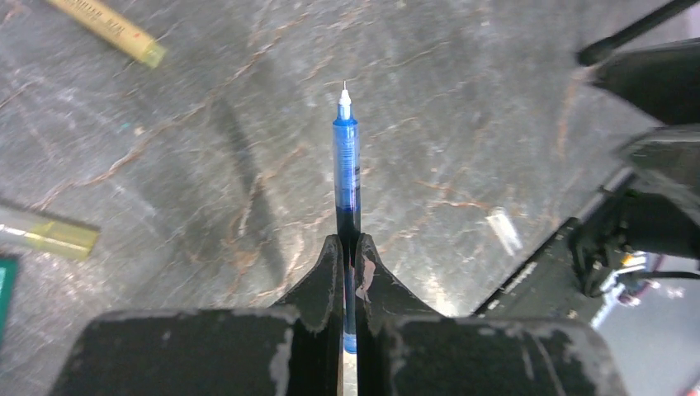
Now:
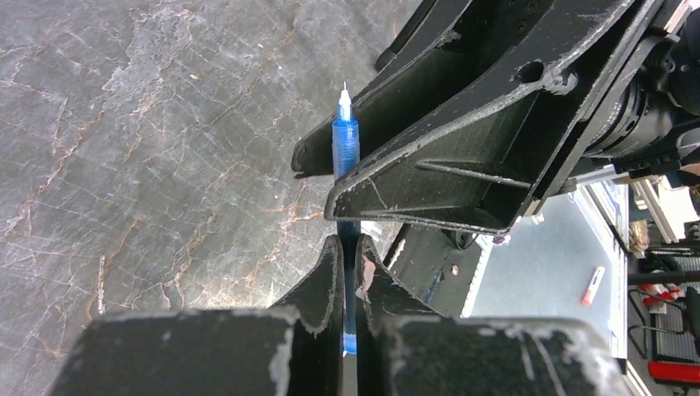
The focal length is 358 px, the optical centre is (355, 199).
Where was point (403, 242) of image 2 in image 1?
[533, 265]
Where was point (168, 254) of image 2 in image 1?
[316, 194]
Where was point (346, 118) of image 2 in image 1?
moved
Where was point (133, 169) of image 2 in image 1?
[313, 89]
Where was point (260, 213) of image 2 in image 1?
[413, 182]
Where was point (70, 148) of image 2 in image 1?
[265, 45]
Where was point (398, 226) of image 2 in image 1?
[536, 244]
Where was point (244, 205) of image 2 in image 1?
[402, 167]
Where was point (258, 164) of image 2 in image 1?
[429, 127]
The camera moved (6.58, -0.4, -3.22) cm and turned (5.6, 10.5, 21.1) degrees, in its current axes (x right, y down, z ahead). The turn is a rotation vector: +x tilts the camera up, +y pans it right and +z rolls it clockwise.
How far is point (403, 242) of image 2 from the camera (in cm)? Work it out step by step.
Same point in image 1: (533, 265)
Lens distortion: small
Corrected for the turn = (533, 265) rotated by (-5.6, -10.5, -21.1) degrees = (477, 241)
Parallax in x = 477 - 403 = 74 px
Pixels from centre = 477 - 355 = 122 px
Depth = (focal length * move right - pixels from centre * move ahead) / parallax = (358 * 6.58 - 122 * (-3.22)) / 74 = (2355.64 - (-392.84)) / 74 = 2748.48 / 74 = 37.1 cm
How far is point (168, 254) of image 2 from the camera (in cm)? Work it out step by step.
Same point in image 1: (316, 194)
Lens distortion: small
Corrected for the turn = (316, 194) rotated by (-5.6, -10.5, -21.1) degrees = (256, 256)
Parallax in x = 256 - 168 = 88 px
Pixels from centre = 256 - 355 = -99 px
Depth = (focal length * move right - pixels from centre * move ahead) / parallax = (358 * 6.58 - (-99) * (-3.22)) / 88 = (2355.64 - 318.78) / 88 = 2036.86 / 88 = 23.1 cm
